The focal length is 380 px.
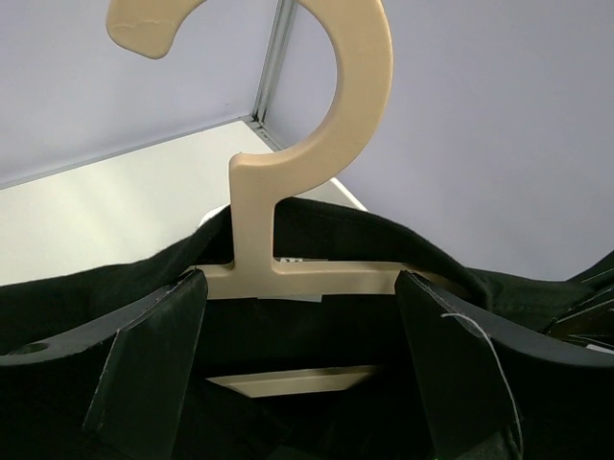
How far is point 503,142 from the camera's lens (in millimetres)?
617

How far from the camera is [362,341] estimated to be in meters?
0.18

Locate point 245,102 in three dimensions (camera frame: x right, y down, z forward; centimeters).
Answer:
(-16.5, -34.3, 97.2)

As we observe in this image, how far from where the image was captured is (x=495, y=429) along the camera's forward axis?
7.6 cm

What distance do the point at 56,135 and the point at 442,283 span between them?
765mm

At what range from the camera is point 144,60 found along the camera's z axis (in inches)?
27.31

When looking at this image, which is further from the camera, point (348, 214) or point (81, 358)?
point (348, 214)

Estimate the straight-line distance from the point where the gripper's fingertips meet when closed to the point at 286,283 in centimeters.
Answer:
0.7

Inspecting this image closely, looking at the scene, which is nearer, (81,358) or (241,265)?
(81,358)

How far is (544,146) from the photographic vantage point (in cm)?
57.5

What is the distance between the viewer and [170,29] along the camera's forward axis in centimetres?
9.4

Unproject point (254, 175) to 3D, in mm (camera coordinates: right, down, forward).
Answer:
(-18, -19, 124)

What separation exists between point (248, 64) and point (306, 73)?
14.1cm

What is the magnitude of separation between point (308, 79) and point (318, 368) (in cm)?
80.1

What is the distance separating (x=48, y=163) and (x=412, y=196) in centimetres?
72.4

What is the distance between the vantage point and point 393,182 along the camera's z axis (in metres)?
0.81

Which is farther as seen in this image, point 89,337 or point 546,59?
point 546,59

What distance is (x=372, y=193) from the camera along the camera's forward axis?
866mm

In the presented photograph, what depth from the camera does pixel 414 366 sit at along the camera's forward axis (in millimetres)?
129

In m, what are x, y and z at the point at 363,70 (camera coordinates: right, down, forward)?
(0.015, -0.046, 0.105)

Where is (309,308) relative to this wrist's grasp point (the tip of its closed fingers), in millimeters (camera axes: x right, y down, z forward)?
(2, 14, 20)

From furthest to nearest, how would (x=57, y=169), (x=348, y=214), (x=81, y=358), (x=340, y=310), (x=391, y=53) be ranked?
(x=57, y=169), (x=340, y=310), (x=348, y=214), (x=391, y=53), (x=81, y=358)

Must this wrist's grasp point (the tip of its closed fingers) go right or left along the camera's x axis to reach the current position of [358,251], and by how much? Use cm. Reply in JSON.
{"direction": "right", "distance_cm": 2.2}

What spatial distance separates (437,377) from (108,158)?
2.704 ft

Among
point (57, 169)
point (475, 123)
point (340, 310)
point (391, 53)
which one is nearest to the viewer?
point (391, 53)

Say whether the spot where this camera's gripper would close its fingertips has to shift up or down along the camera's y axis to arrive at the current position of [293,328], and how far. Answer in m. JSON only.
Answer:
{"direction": "down", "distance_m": 0.025}

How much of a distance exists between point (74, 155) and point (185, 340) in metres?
0.77
